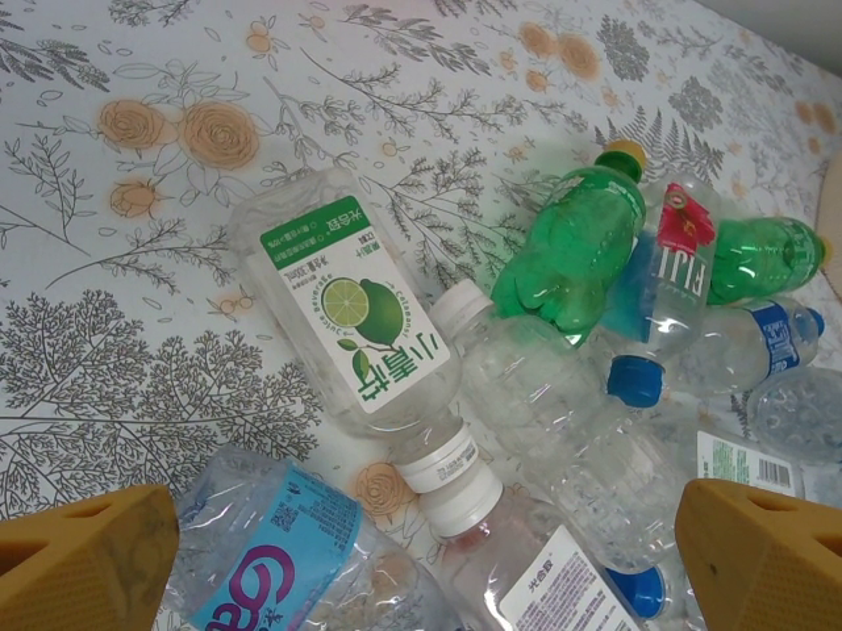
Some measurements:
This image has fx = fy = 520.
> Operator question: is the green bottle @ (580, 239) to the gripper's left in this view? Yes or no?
no
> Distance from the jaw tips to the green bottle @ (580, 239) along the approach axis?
211 mm
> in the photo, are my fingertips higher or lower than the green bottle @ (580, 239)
lower
